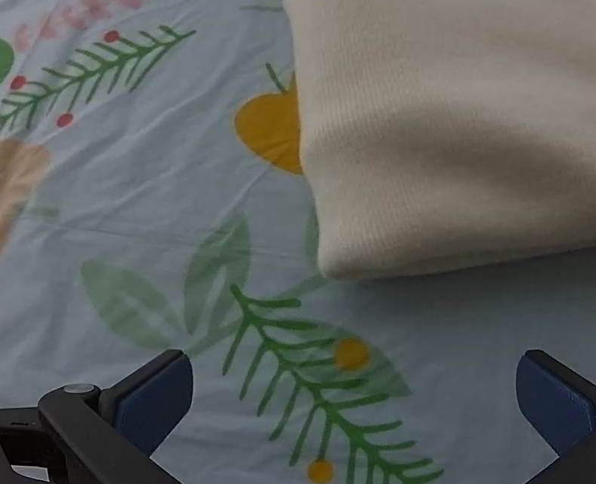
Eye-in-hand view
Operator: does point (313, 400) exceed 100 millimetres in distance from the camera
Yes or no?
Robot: Yes
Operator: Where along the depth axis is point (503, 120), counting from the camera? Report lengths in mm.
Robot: It's about 198 millimetres away.
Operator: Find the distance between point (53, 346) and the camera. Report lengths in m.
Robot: Roughly 0.224 metres from the viewpoint.
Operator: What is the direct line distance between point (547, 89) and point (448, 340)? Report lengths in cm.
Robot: 11.2 centimetres or so.
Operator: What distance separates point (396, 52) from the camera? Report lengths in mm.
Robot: 222 millimetres or so.
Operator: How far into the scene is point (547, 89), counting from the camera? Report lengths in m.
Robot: Estimated at 0.210 metres.
